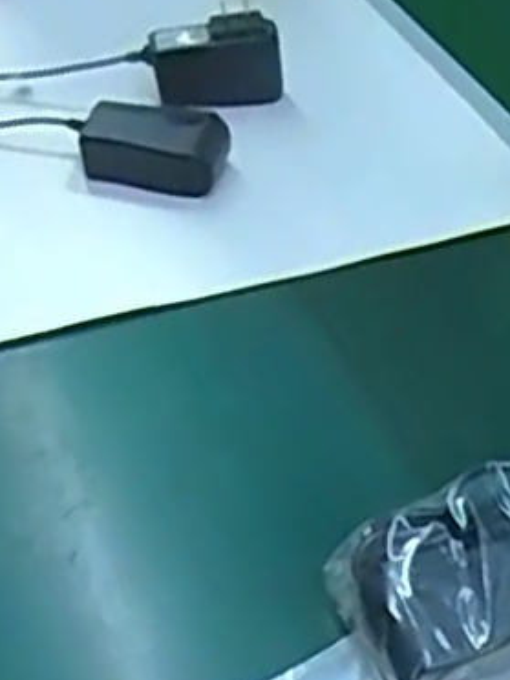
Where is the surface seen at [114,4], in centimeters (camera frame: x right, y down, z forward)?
(-9.5, -23.1, 84.1)

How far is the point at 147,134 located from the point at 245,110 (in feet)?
0.321

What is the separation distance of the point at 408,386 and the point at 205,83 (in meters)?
0.217

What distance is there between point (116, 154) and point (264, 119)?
0.118m

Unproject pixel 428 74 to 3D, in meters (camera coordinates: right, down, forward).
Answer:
(0.107, -0.161, 0.708)

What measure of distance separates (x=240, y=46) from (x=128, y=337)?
0.224m

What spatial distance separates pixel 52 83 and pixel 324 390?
252 millimetres

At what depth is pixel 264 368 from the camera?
0.569 meters

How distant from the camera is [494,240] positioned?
0.589 m

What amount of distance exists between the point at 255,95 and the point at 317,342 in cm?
18.3

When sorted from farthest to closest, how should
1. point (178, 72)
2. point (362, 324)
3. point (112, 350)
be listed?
point (178, 72) → point (362, 324) → point (112, 350)

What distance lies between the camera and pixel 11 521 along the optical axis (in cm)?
44.3

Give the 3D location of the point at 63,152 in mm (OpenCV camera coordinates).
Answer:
(-103, -100, 653)

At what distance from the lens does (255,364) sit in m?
0.564

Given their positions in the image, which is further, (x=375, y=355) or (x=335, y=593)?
(x=375, y=355)

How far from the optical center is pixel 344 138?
0.723 meters

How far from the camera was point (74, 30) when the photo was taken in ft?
2.753

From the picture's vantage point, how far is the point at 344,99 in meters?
0.711

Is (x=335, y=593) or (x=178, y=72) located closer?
(x=335, y=593)

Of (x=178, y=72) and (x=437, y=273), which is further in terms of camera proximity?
(x=178, y=72)

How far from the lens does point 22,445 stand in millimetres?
473

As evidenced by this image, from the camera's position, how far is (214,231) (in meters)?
0.758

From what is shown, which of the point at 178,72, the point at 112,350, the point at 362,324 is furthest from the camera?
the point at 178,72
